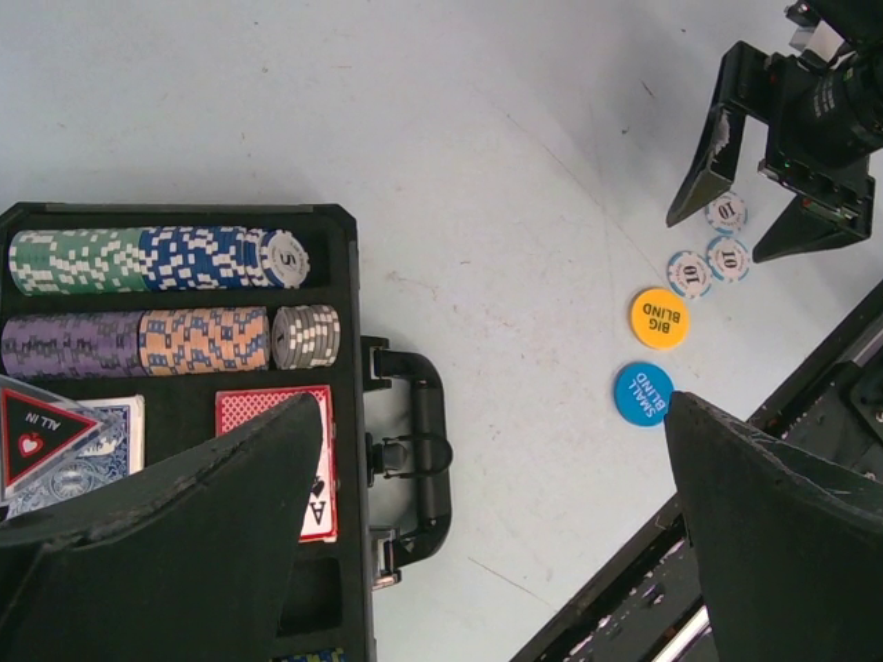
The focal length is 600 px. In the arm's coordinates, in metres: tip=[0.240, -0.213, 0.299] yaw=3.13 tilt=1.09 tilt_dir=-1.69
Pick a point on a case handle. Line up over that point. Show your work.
Case handle: pixel (414, 442)
Going straight down, the gripper lands at: (416, 436)
Offset right in the picture: about -0.001 m
Offset up in the picture: about -0.003 m
Picture right, in the arm's axes = (cos(yaw), sin(yaw)) = (cos(3.13), sin(3.13)) = (-1.000, 0.012)
Picture up, in the arm's axes = (-sin(yaw), cos(yaw)) = (-0.012, -1.000)
Move = offset right * picture right + offset up * picture up = -0.001 * (-1.000, 0.012) + (-0.003) * (-0.012, -1.000) = (0.001, 0.003) m
Target = tip + move = (0.240, -0.213) + (0.001, 0.003) = (0.241, -0.210) m
Length of the move = sqrt(0.001^2 + 0.003^2) = 0.003 m
Already lined up (within 0.02 m)? 0.003 < 0.02, so yes
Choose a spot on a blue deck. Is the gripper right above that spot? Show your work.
Blue deck: pixel (104, 455)
Going straight down, the gripper lands at: (416, 436)
Offset right in the picture: about -0.178 m
Offset up in the picture: about -0.013 m
Picture right, in the arm's axes = (cos(yaw), sin(yaw)) = (cos(3.13), sin(3.13)) = (-1.000, 0.012)
Picture up, in the arm's axes = (-sin(yaw), cos(yaw)) = (-0.012, -1.000)
Move = offset right * picture right + offset up * picture up = -0.178 * (-1.000, 0.012) + (-0.013) * (-0.012, -1.000) = (0.178, 0.011) m
Target = tip + move = (0.240, -0.213) + (0.178, 0.011) = (0.418, -0.202) m
Length of the move = sqrt(0.178^2 + 0.011^2) = 0.178 m
Lined up (within 0.02 m)? 0.178 >= 0.02, so no
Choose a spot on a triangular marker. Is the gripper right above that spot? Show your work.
Triangular marker: pixel (32, 425)
Going straight down, the gripper lands at: (416, 436)
Offset right in the picture: about -0.211 m
Offset up in the picture: about 0.004 m
Picture right, in the arm's axes = (cos(yaw), sin(yaw)) = (cos(3.13), sin(3.13)) = (-1.000, 0.012)
Picture up, in the arm's axes = (-sin(yaw), cos(yaw)) = (-0.012, -1.000)
Move = offset right * picture right + offset up * picture up = -0.211 * (-1.000, 0.012) + 0.004 * (-0.012, -1.000) = (0.211, -0.007) m
Target = tip + move = (0.240, -0.213) + (0.211, -0.007) = (0.451, -0.220) m
Length of the move = sqrt(0.211^2 + (-0.007)^2) = 0.211 m
Lined up (within 0.02 m)? 0.211 >= 0.02, so no
